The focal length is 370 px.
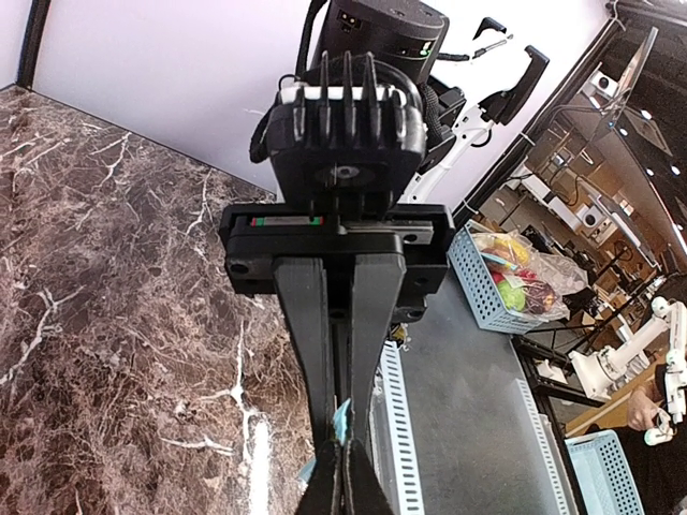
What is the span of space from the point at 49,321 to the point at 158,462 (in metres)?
0.18

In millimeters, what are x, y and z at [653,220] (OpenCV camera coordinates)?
(4373, -527, 3709)

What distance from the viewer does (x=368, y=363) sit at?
13.1 cm

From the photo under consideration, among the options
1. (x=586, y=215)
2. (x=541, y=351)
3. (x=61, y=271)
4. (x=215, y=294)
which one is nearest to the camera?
(x=61, y=271)

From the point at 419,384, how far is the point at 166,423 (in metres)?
0.36

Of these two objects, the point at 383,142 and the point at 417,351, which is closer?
the point at 383,142

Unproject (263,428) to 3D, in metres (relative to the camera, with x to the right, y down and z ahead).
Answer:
(-0.073, 0.176, 0.350)

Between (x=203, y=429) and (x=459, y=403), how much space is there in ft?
1.32

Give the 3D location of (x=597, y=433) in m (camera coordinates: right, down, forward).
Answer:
(0.634, 0.422, 0.660)

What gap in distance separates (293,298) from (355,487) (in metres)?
0.08

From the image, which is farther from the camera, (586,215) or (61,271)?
(586,215)

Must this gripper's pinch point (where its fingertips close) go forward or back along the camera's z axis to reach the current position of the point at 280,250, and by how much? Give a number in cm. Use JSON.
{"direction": "forward", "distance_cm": 4.9}

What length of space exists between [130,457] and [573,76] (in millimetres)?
913

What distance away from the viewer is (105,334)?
322 mm

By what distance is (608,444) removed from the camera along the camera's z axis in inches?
26.00

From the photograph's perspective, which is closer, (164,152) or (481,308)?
(164,152)

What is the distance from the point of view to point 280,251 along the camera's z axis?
141 millimetres

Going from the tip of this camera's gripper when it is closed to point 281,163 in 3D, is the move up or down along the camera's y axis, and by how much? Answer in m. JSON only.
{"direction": "up", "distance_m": 0.076}

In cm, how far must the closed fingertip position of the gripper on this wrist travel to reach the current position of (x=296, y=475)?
29.2

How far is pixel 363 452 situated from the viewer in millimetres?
81

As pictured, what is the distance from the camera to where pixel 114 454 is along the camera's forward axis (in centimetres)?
24.8

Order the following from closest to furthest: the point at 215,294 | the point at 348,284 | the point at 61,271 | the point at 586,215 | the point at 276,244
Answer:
1. the point at 276,244
2. the point at 348,284
3. the point at 61,271
4. the point at 215,294
5. the point at 586,215

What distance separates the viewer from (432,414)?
0.49m

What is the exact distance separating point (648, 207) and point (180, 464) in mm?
5717

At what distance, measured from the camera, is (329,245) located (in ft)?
0.47

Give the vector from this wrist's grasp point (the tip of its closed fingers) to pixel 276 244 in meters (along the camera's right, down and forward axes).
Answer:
(-0.025, -0.060, 0.051)

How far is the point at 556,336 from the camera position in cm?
281.1
